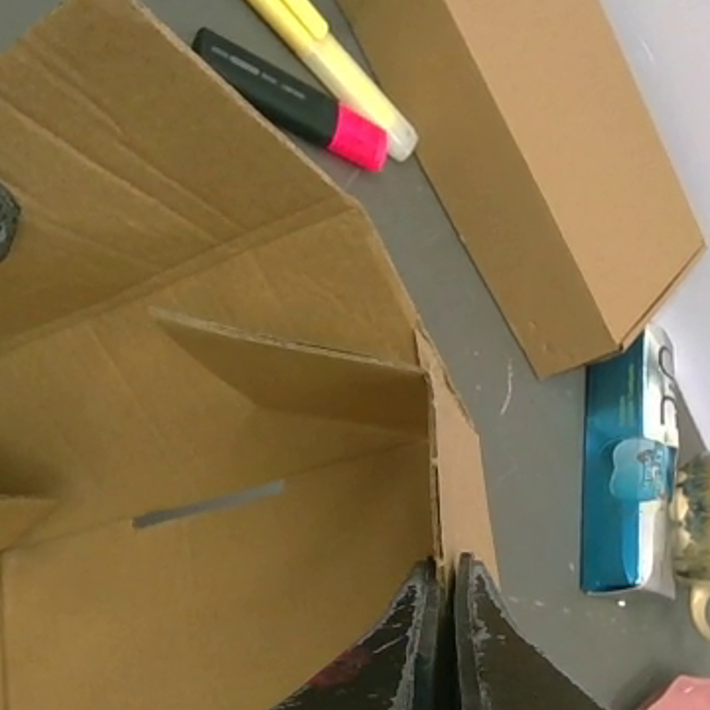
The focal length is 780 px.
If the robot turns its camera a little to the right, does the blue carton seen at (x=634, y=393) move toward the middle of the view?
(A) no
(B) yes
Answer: B
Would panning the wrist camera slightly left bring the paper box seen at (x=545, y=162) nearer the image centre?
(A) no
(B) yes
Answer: A
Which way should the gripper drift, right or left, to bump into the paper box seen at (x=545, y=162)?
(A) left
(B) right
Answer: B
